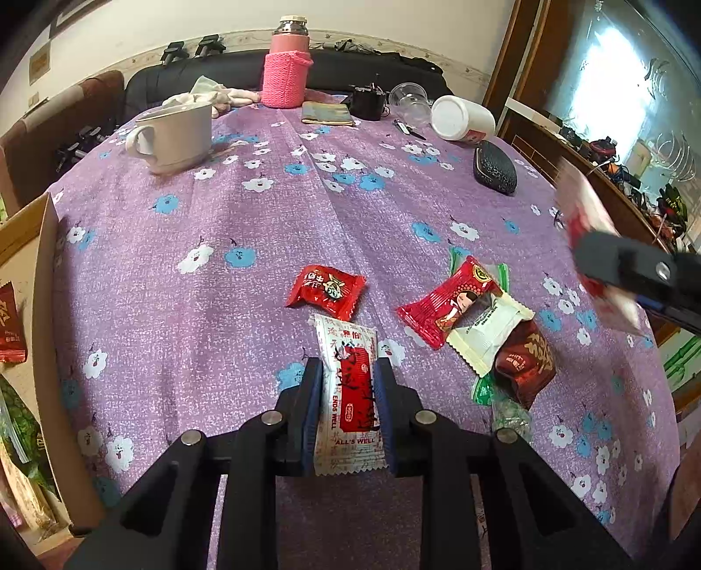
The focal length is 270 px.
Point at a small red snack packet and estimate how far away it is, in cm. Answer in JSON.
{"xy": [332, 290], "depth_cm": 14.8}
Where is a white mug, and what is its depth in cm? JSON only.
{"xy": [174, 137], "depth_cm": 18.2}
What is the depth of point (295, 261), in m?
0.169
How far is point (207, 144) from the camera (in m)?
0.223
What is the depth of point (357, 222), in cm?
20.4
